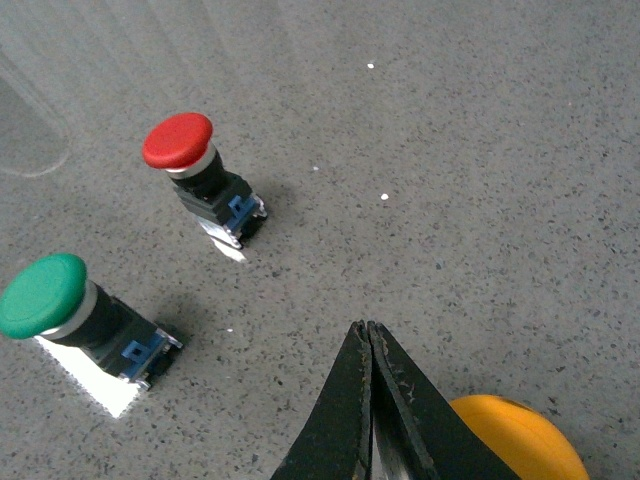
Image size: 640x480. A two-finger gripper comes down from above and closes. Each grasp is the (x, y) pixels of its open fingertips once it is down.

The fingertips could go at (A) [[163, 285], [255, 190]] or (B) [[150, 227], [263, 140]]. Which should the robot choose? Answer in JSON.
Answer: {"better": "B", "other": "misses"}

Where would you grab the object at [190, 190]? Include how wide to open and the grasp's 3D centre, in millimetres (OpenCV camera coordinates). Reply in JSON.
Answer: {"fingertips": [[156, 207], [248, 147]], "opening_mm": 60, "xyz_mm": [-65, -37, 220]}

